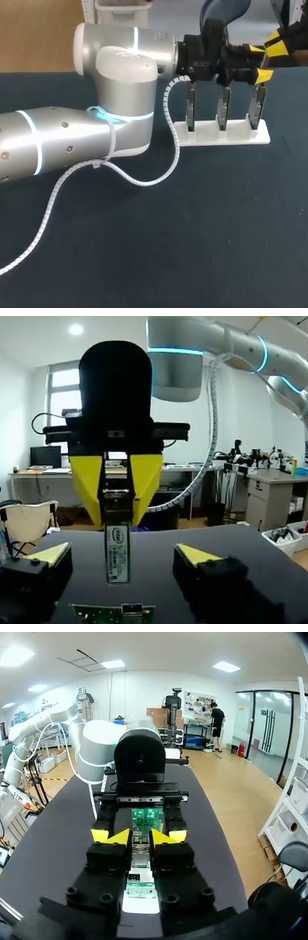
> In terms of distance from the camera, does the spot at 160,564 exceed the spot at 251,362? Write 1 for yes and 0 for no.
1
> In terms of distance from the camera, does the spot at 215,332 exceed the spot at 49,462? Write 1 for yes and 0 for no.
0
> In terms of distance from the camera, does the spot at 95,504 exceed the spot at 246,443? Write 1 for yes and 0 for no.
0
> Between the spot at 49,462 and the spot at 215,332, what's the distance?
119.7 inches
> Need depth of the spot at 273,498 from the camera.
63.4 inches
